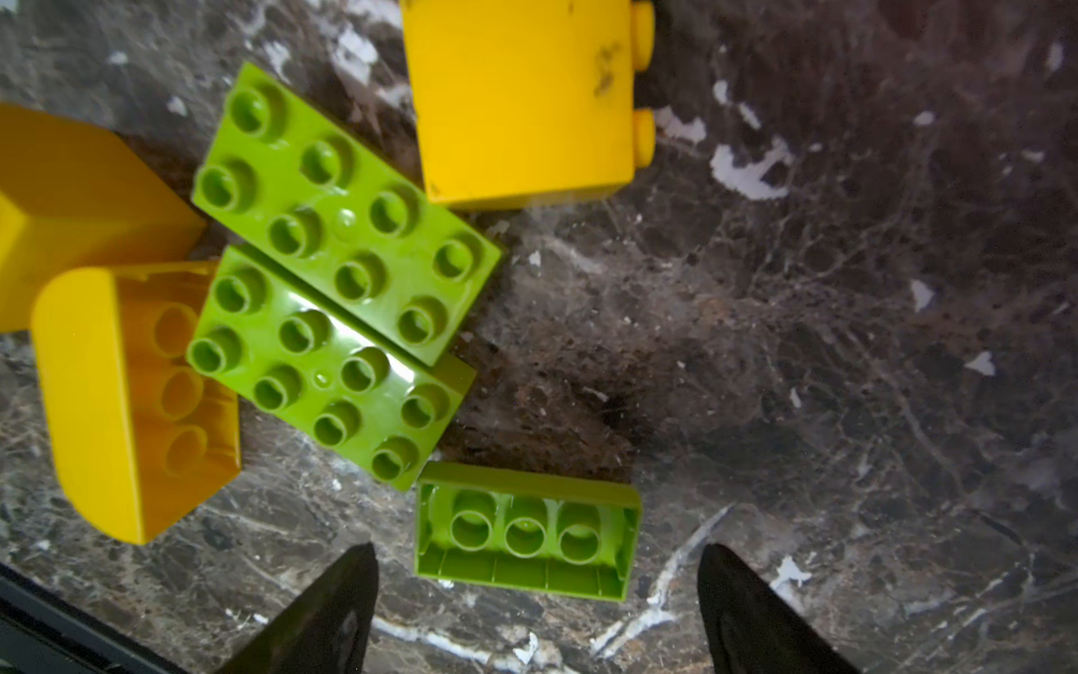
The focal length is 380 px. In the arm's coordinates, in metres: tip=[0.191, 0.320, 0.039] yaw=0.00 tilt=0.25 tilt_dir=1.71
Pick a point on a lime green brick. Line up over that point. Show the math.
Lime green brick: at (278, 345)
Where the gripper would land: (538, 521)
Gap right in the picture ≈ -0.060 m
Gap up in the picture ≈ 0.051 m
Picture right, in the arm's axes = (cos(yaw), sin(yaw)) = (cos(0.00), sin(0.00)) = (1.000, 0.000)
Picture up, in the arm's axes = (-sin(yaw), cos(yaw)) = (0.000, 1.000)
Move = gap right * picture right + gap up * picture up = -0.060 * (1.000, 0.000) + 0.051 * (0.000, 1.000) = (-0.060, 0.051) m
Target = tip + move = (0.191, 0.320) + (-0.060, 0.051) = (0.131, 0.371) m
Distance to move = sqrt((-0.060)^2 + 0.051^2) = 0.079 m
Lined up before the move (within 0.02 m)? 0.079 >= 0.02, so no
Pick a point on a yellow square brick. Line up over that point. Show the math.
Yellow square brick: at (533, 132)
Where the gripper would land: (538, 521)
Gap right in the picture ≈ -0.001 m
Gap up in the picture ≈ 0.091 m
Picture right, in the arm's axes = (cos(yaw), sin(yaw)) = (cos(0.00), sin(0.00)) = (1.000, 0.000)
Picture up, in the arm's axes = (-sin(yaw), cos(yaw)) = (0.000, 1.000)
Move = gap right * picture right + gap up * picture up = -0.001 * (1.000, 0.000) + 0.091 * (0.000, 1.000) = (-0.001, 0.091) m
Target = tip + move = (0.191, 0.320) + (-0.001, 0.091) = (0.190, 0.411) m
Distance to move = sqrt((-0.001)^2 + 0.091^2) = 0.091 m
Lined up before the move (within 0.02 m)? 0.091 >= 0.02, so no
